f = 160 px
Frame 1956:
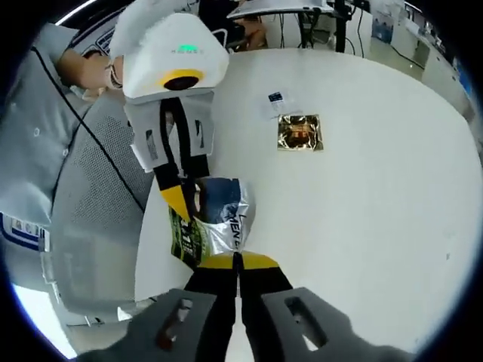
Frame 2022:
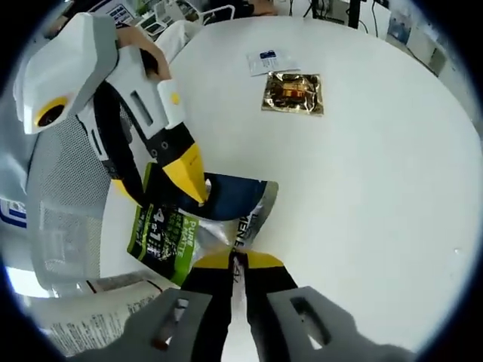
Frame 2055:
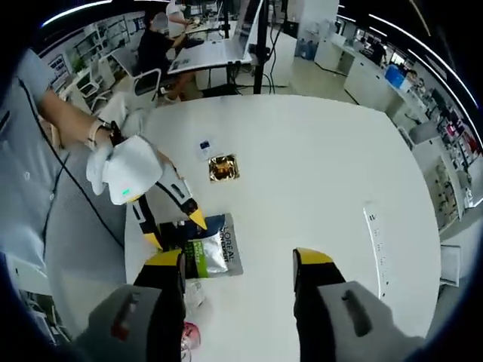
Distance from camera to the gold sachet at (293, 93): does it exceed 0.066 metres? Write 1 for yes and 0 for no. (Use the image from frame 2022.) 1
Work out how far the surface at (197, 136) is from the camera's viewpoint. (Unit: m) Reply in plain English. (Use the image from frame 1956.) Roughly 0.148 metres from the viewpoint.
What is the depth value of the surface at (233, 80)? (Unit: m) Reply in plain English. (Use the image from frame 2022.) Roughly 0.172 metres from the viewpoint.
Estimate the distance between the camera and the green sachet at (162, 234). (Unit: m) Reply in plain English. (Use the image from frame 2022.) Around 0.142 metres.
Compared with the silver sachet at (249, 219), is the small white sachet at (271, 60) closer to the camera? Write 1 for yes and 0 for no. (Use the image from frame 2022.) 0
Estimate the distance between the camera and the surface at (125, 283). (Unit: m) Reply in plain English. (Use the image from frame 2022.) I'd estimate 0.095 metres.
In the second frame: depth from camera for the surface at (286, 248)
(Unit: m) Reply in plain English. Roughly 0.116 metres.
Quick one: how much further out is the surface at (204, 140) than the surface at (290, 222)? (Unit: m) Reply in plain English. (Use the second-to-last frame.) 0.039 metres, approximately.
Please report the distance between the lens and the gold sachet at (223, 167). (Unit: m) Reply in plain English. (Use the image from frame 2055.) It's about 0.356 metres away.
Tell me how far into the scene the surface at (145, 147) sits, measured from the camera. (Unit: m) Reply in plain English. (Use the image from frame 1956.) Depth: 0.121 metres.
